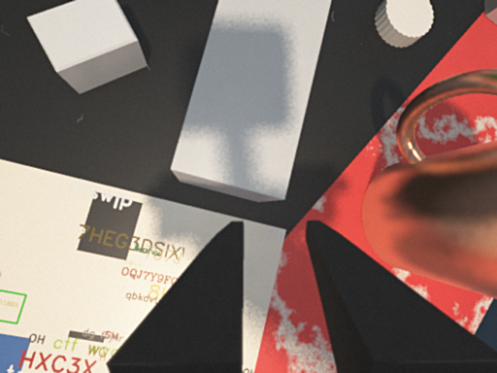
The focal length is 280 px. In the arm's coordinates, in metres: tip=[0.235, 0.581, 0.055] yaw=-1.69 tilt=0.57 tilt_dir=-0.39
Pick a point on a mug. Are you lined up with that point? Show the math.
Mug: at (439, 199)
Going straight down, the gripper lands at: (244, 220)
Error right in the picture: about 0.083 m
Error up in the picture: about 0.011 m
Picture right, in the arm's axes = (cos(yaw), sin(yaw)) = (cos(-1.69), sin(-1.69)) = (-0.119, -0.993)
Picture up, in the arm's axes = (-sin(yaw), cos(yaw)) = (0.993, -0.119)
Move = error right * picture right + error up * picture up = 0.083 * (-0.119, -0.993) + 0.011 * (0.993, -0.119) = (0.001, -0.084) m
New position = tip + move = (0.235, 0.581) + (0.001, -0.084) = (0.236, 0.497) m
Distance to move = sqrt(0.001^2 + (-0.084)^2) = 0.084 m
Lined up (within 0.02 m)? 0.084 >= 0.02, so no
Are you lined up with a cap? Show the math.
Cap: at (403, 20)
Going straight down, the gripper lands at: (244, 220)
Error right in the picture: about 0.112 m
Error up in the picture: about 0.137 m
Picture right, in the arm's axes = (cos(yaw), sin(yaw)) = (cos(-1.69), sin(-1.69)) = (-0.119, -0.993)
Picture up, in the arm's axes = (-sin(yaw), cos(yaw)) = (0.993, -0.119)
Move = error right * picture right + error up * picture up = 0.112 * (-0.119, -0.993) + 0.137 * (0.993, -0.119) = (0.123, -0.128) m
New position = tip + move = (0.235, 0.581) + (0.123, -0.128) = (0.358, 0.453) m
Distance to move = sqrt(0.123^2 + (-0.128)^2) = 0.178 m
Lined up (within 0.02 m)? 0.178 >= 0.02, so no
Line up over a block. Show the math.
Block: at (250, 97)
Going straight down, the gripper lands at: (244, 220)
Error right in the picture: about -0.005 m (as if seen from straight overhead; perspective puts the point's pixel right of the landing spot)
Error up in the picture: about 0.057 m
Picture right, in the arm's axes = (cos(yaw), sin(yaw)) = (cos(-1.69), sin(-1.69)) = (-0.119, -0.993)
Picture up, in the arm's axes = (-sin(yaw), cos(yaw)) = (0.993, -0.119)
Move = error right * picture right + error up * picture up = -0.005 * (-0.119, -0.993) + 0.057 * (0.993, -0.119) = (0.057, -0.002) m
New position = tip + move = (0.235, 0.581) + (0.057, -0.002) = (0.292, 0.579) m
Distance to move = sqrt(0.057^2 + (-0.002)^2) = 0.057 m
Lined up before moving (within 0.02 m)? 0.057 >= 0.02, so no
